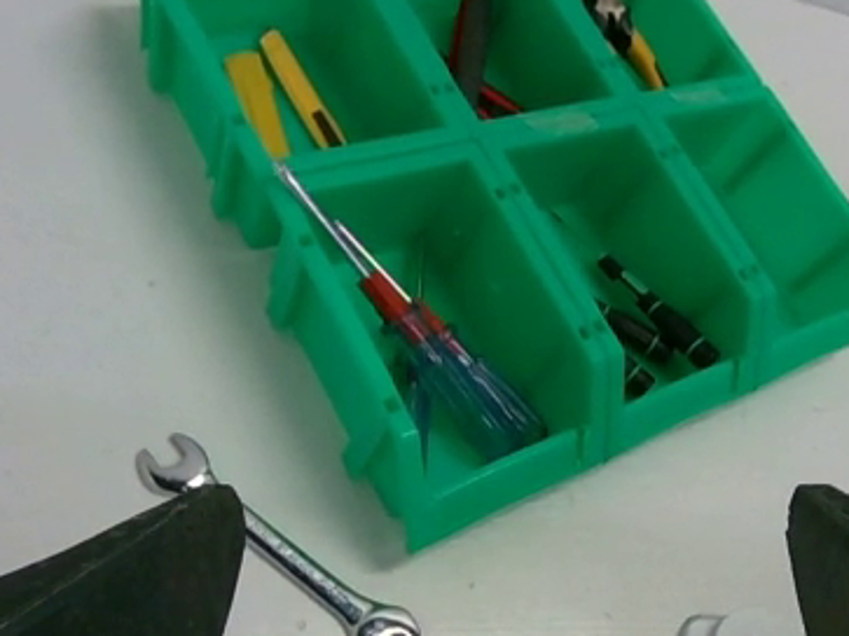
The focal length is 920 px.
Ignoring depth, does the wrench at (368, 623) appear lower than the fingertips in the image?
yes
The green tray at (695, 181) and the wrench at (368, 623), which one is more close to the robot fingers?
the wrench
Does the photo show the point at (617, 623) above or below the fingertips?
below
